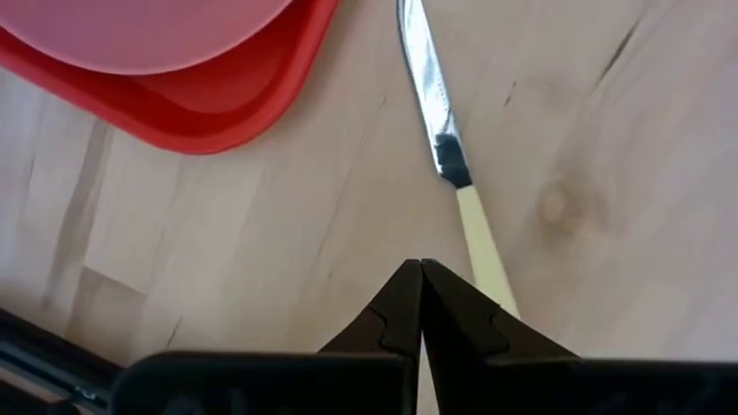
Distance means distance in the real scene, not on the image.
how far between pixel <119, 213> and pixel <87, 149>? Pixel <119, 213> and pixel <87, 149> sit about 1.7in from each other.
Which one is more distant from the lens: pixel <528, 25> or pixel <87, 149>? Measured from the camera, the farther of pixel <528, 25> and pixel <87, 149> is pixel <87, 149>.
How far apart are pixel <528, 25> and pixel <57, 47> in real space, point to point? The distance of pixel <528, 25> from pixel <57, 47> is about 9.4in.
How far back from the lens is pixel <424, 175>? From where the picture was taken, pixel <424, 175> is about 8.1in away.
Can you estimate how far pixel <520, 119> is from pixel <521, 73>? A straight line from pixel <521, 73> to pixel <520, 119> would be 0.9in long.
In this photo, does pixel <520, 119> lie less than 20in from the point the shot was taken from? Yes.
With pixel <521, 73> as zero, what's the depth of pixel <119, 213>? From the viewpoint, pixel <119, 213> is farther than pixel <521, 73> by approximately 1.5in.
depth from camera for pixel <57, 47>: Measured from the camera, pixel <57, 47> is 7.3in away.
